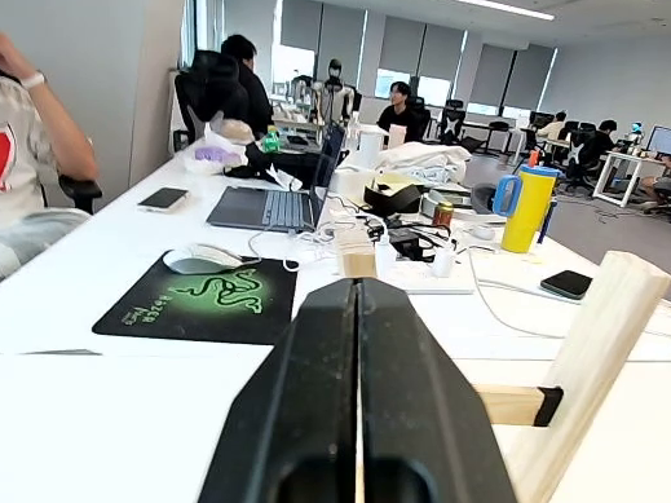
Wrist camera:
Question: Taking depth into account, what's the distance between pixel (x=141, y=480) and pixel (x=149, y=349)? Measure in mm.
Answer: 179 millimeters.

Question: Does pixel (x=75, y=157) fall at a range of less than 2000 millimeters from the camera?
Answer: Yes.

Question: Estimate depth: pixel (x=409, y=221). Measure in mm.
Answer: 1091 millimeters.

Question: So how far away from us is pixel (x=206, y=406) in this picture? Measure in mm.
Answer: 398 millimeters.

